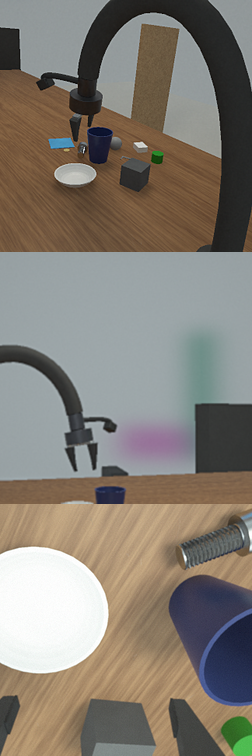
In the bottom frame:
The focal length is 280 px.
The side offset from the fingertips to the cylinder works out to 146 mm right.
With respect to the gripper tips, the lateral displacement of the bolt is 87 mm right.
Lining my fingers up with the cube @ (116, 729) takes a sideways move of 11 mm right.
The forward distance from the fingertips along the gripper's pointing direction to the cup is 88 mm.
The fingertips would draw level with the cylinder after a forward move of 100 mm.
The remaining forward travel before the fingers are even with the cube @ (116, 729) is 69 mm.
